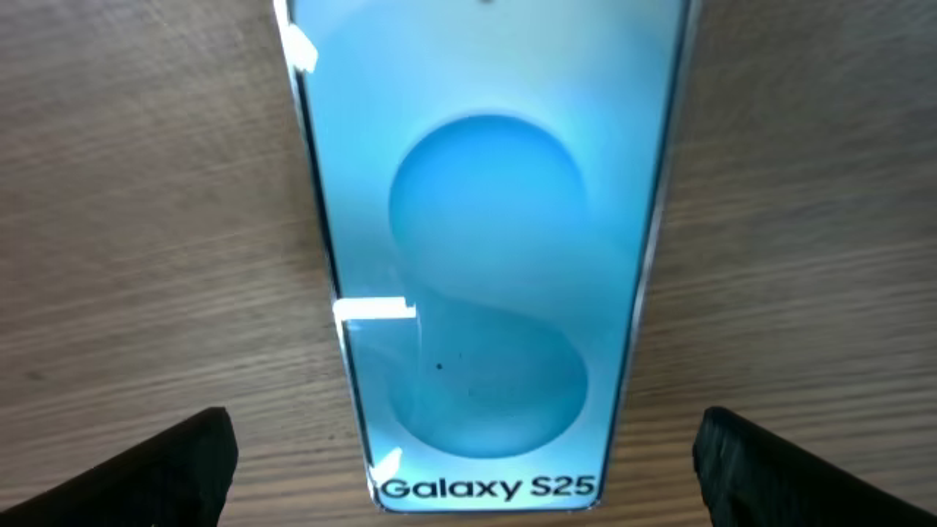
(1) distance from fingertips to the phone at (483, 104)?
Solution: 6.3 cm
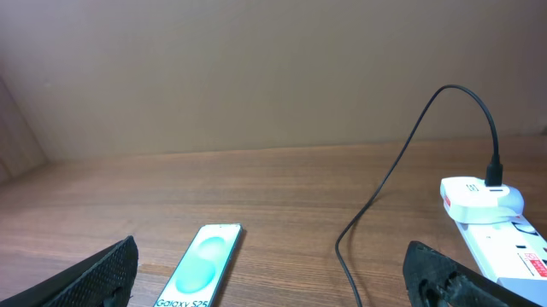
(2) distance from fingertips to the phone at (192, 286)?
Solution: 27.2 cm
